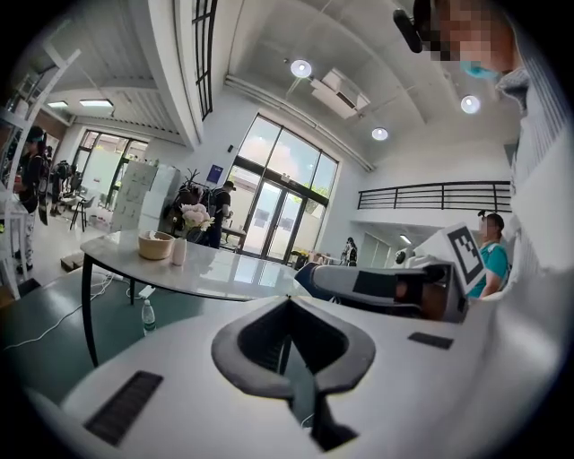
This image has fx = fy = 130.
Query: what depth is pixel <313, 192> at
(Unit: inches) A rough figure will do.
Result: ~188 in
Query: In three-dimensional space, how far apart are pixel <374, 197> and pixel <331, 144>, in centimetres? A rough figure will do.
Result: ~267 cm
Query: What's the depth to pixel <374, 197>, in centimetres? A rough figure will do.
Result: ~476 cm
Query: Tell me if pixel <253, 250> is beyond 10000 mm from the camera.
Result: No
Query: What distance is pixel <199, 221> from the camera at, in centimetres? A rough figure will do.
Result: ~52 cm
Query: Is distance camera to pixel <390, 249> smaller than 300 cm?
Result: No
